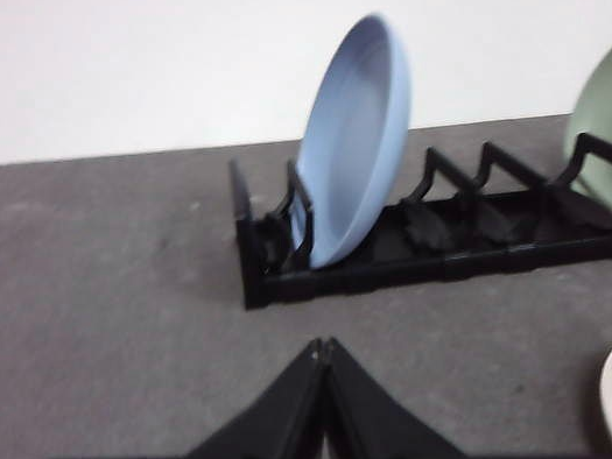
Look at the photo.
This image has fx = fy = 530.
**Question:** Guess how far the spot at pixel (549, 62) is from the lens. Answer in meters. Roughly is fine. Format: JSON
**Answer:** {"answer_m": 0.79}

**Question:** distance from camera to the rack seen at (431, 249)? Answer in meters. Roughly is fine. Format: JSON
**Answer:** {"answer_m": 0.44}

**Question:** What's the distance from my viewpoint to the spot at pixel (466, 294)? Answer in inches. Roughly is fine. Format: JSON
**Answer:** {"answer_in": 16}

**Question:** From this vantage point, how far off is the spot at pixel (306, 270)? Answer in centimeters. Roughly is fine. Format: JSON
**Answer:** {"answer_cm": 40}

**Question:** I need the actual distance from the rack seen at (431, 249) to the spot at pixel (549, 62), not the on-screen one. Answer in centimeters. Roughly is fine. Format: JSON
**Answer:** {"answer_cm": 51}

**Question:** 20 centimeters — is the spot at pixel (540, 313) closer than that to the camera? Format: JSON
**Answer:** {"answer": false}

